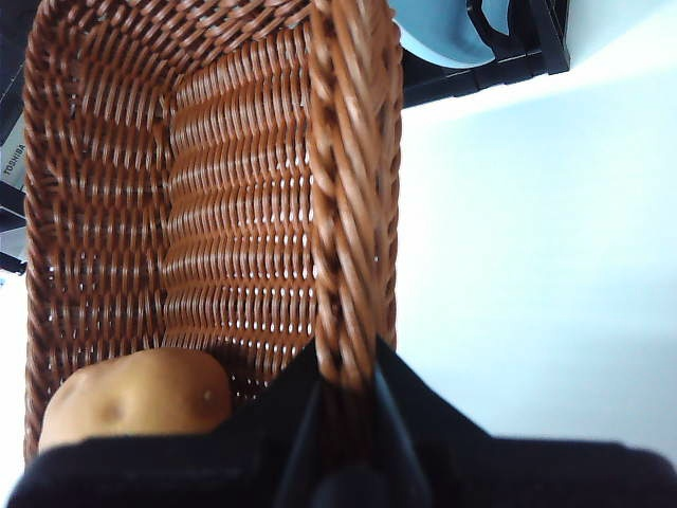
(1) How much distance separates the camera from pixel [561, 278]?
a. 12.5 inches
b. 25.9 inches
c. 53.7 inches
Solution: a. 12.5 inches
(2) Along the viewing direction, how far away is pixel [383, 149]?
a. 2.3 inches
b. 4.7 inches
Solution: b. 4.7 inches
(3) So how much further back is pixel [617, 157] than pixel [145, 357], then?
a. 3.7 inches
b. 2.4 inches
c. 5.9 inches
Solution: c. 5.9 inches
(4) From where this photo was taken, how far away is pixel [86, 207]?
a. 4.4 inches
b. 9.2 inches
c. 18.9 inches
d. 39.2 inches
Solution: b. 9.2 inches
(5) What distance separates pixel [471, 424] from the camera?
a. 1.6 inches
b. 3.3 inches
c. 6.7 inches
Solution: b. 3.3 inches
